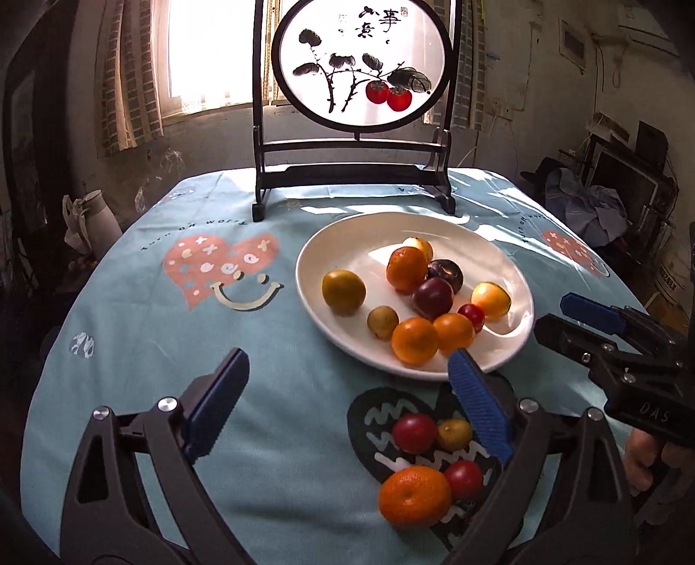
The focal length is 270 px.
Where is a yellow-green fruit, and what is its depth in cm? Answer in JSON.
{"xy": [342, 290], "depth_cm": 23.5}
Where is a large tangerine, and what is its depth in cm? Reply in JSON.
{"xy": [414, 496], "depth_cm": 10.9}
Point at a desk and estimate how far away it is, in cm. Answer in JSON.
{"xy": [130, 304], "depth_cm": 22.9}
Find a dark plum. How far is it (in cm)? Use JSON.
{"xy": [433, 298], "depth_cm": 23.7}
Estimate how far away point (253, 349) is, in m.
0.220
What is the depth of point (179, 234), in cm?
34.3
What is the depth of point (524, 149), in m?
1.049
